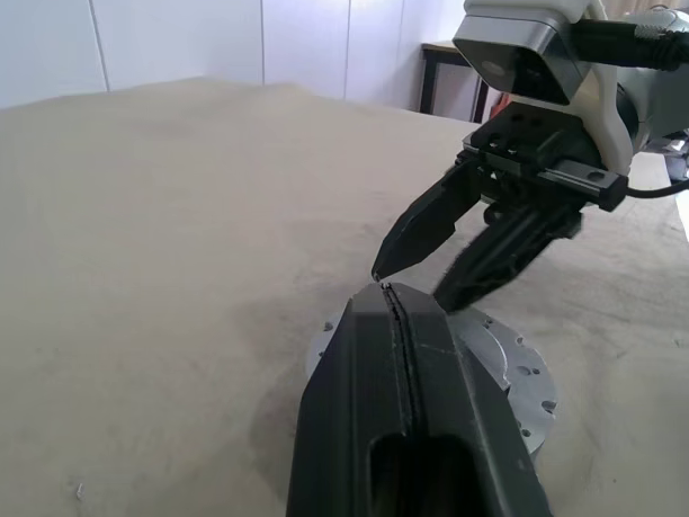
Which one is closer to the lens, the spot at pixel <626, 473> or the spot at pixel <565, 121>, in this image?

the spot at pixel <626, 473>

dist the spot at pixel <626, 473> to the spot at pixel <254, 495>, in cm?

around 13.3 cm

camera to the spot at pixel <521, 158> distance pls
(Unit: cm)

around 18.4 cm

